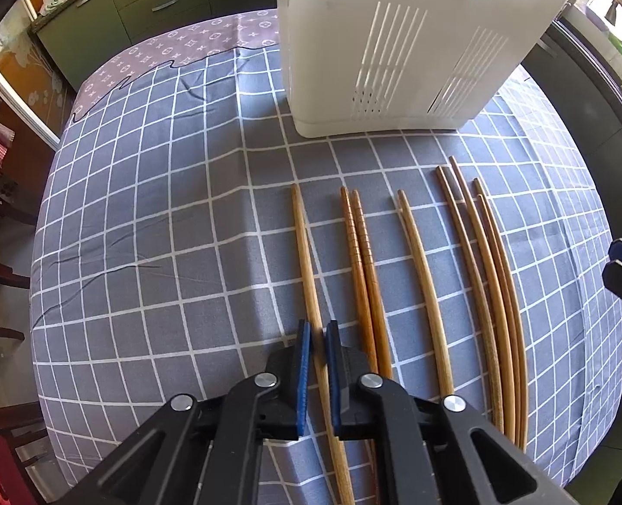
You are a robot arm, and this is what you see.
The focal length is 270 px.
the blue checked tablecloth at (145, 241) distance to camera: 13.5 cm
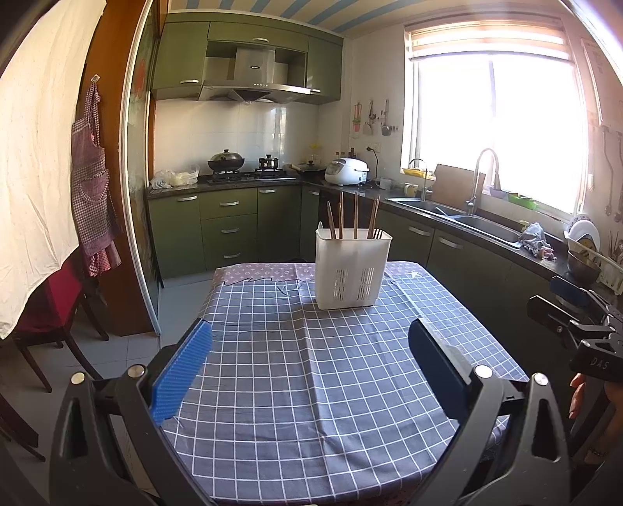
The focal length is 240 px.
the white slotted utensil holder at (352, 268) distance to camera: 45.4 cm
